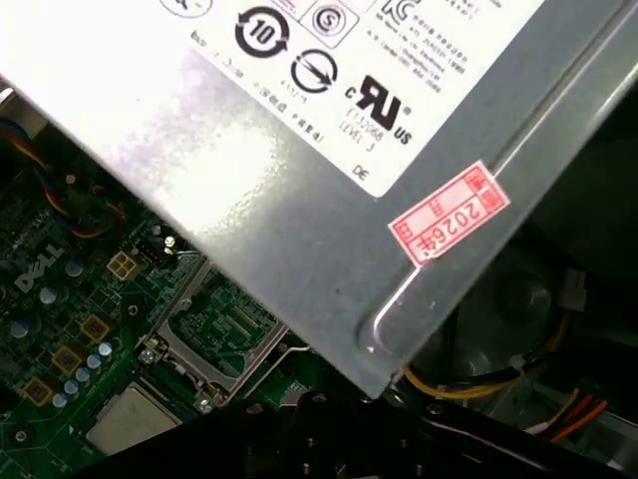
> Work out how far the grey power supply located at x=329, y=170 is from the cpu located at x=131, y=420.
roughly 6.9 inches
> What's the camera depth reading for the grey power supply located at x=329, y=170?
roughly 1.9 inches
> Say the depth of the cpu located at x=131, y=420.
roughly 6.9 inches
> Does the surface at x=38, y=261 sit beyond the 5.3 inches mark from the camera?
yes
